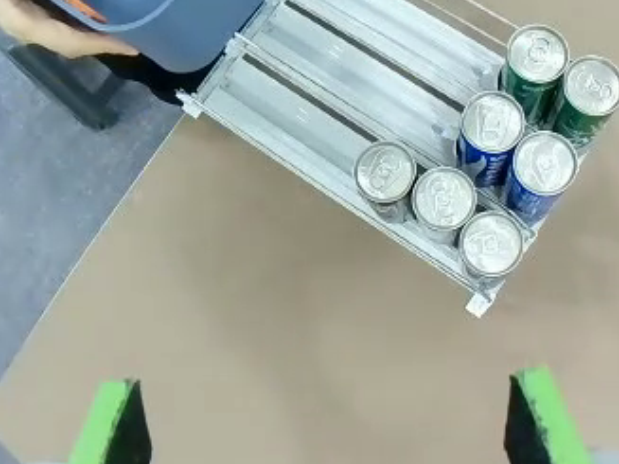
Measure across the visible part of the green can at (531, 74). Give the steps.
Physical size ≈ 4.7 cm
Edge pixels: (504, 66), (559, 83)
Apparent size = sqrt((559 - 504)^2 + (83 - 66)^2) = 58 px
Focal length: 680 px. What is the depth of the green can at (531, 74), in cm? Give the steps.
Distance = focal length * physical size / apparent size = 680 * 4.7 / 58 = 55.1 cm
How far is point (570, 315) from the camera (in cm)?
61.9
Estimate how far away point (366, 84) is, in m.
0.70
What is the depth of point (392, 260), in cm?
66.0
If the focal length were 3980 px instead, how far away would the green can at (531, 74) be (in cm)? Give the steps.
Distance = focal length * physical size / apparent size = 3980 * 4.7 / 58 = 322.5 cm
